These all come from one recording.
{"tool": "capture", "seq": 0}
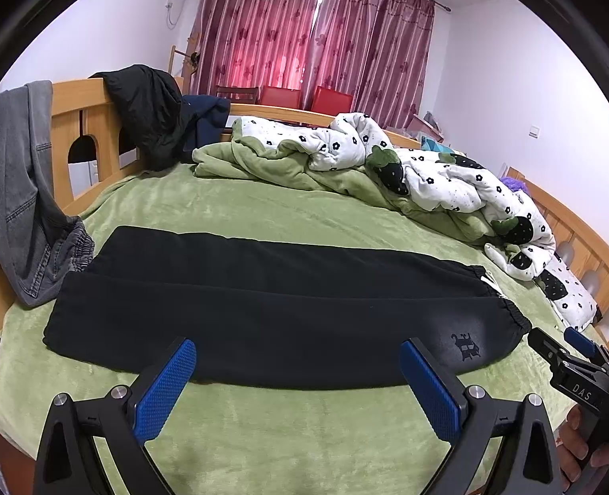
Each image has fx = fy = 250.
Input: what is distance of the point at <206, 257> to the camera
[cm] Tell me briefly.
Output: About 43.8 centimetres from the camera.
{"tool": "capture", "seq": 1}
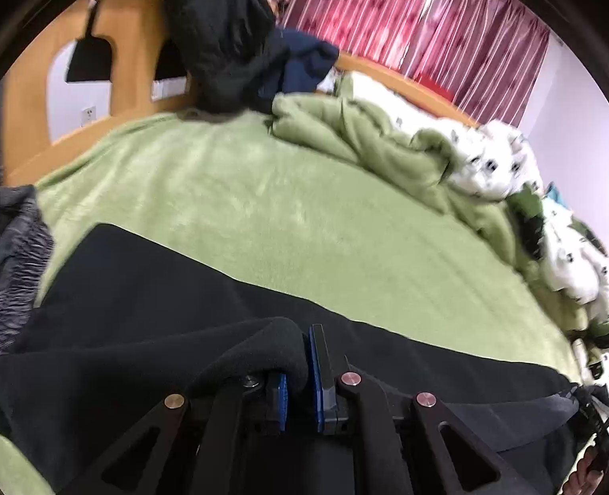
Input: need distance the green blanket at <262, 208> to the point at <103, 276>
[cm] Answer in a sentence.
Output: I'd say 20.3 centimetres.
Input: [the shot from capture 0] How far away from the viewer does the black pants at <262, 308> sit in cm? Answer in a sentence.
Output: I'd say 34.1 centimetres.
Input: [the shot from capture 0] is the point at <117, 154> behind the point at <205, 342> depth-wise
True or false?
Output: true
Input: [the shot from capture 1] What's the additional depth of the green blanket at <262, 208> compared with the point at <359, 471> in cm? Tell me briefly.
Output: Approximately 26.6 centimetres.
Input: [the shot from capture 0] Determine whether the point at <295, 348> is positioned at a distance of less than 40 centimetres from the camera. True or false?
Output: true
